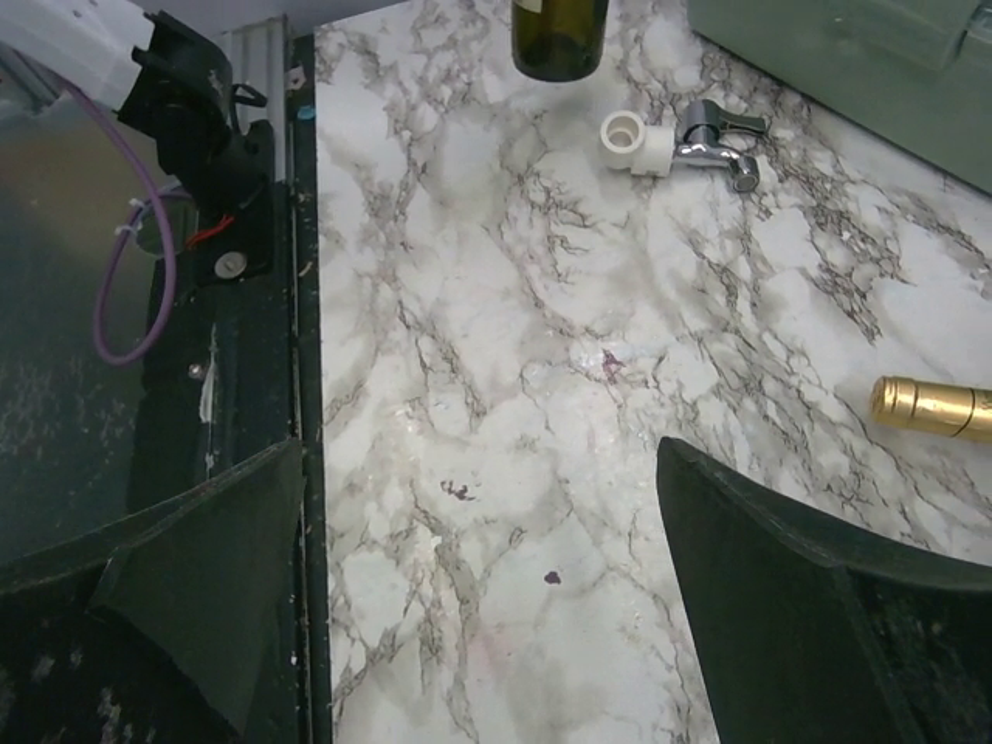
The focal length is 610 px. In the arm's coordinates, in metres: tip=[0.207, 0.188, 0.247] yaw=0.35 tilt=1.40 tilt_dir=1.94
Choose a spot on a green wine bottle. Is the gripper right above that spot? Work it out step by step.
Green wine bottle: at (555, 31)
Going straight down, the gripper lands at: (551, 611)
Offset right in the picture ~ 0.031 m
Offset up in the picture ~ 0.387 m
Picture right, in the arm's axes = (cos(yaw), sin(yaw)) = (cos(0.35), sin(0.35)) = (0.939, 0.343)
Picture up, in the arm's axes = (-sin(yaw), cos(yaw)) = (-0.343, 0.939)
Move = offset right * picture right + offset up * picture up = 0.031 * (0.939, 0.343) + 0.387 * (-0.343, 0.939) = (-0.104, 0.374) m
New position = tip + move = (0.207, 0.188) + (-0.104, 0.374) = (0.103, 0.562) m
Length of the move = sqrt((-0.104)**2 + 0.374**2) = 0.388 m
Lined up (within 0.02 m)? 0.388 >= 0.02, so no
